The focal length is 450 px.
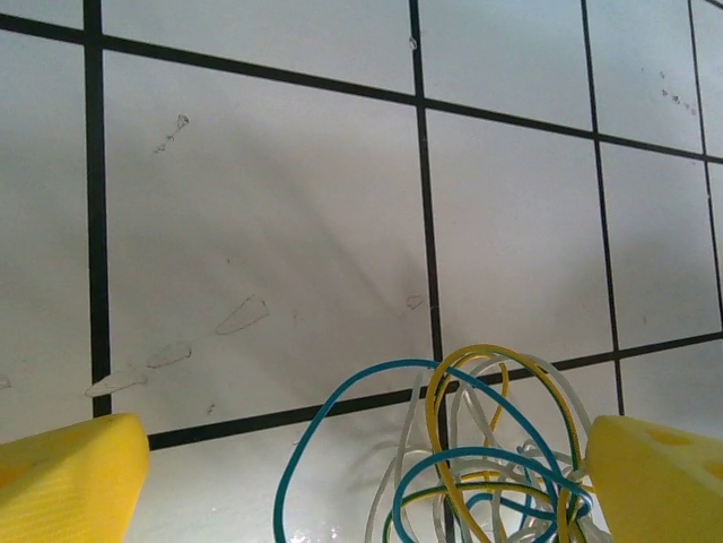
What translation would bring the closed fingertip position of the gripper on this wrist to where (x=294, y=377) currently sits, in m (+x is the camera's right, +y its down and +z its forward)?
(-0.020, -0.005, 0.034)

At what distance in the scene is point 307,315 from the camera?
0.431 ft

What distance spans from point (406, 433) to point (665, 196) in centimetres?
19.1

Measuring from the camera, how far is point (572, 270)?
0.19 meters

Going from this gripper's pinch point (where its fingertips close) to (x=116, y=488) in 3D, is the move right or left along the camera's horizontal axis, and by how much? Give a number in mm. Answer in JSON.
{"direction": "left", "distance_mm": 48}

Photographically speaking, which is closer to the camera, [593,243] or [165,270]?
[165,270]

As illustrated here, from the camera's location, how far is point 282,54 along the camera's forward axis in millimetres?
134

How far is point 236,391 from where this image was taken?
0.12m

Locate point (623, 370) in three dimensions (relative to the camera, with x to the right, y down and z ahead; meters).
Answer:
(0.119, 0.044, 0.201)

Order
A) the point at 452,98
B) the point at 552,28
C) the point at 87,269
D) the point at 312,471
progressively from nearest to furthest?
the point at 87,269, the point at 312,471, the point at 452,98, the point at 552,28

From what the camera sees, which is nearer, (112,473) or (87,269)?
(112,473)

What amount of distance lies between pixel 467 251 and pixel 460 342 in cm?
3.3

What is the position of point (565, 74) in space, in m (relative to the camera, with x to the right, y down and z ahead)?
(0.092, -0.089, 0.197)

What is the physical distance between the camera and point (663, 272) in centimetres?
22.3

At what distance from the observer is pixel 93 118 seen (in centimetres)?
10.9

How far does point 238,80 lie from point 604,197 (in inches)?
6.60

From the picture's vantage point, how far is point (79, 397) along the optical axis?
10.3 cm

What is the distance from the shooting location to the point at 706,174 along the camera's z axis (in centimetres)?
25.1

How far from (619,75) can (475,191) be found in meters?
0.12

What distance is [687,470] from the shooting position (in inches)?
2.71

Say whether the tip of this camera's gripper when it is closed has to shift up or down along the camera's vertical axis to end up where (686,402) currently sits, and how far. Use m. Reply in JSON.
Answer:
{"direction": "down", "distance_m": 0.031}

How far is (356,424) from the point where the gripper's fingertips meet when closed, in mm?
44

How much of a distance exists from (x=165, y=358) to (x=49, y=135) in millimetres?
60

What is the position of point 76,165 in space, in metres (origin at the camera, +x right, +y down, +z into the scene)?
(-0.068, -0.026, 0.106)

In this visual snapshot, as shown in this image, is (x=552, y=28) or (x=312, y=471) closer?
(x=312, y=471)

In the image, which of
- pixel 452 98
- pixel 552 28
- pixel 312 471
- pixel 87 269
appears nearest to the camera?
pixel 87 269

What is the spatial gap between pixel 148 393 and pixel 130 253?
35 mm
